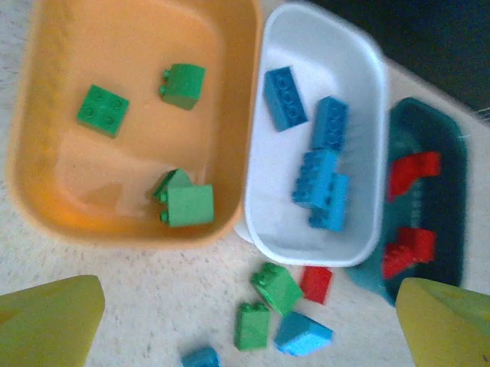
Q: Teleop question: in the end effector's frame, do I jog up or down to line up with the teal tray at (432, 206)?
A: Down.
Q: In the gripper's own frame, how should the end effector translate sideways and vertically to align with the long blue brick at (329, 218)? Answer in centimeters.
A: Right 9 centimetres; down 11 centimetres.
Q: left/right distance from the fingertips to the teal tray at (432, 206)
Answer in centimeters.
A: Right 26 centimetres.
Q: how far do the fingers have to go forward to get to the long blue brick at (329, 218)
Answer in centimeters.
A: 20 centimetres.
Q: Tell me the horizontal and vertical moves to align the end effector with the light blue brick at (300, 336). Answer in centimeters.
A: Right 5 centimetres; down 20 centimetres.
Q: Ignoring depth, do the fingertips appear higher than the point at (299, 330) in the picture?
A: Yes.
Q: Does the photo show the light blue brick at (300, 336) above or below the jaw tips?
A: Below.
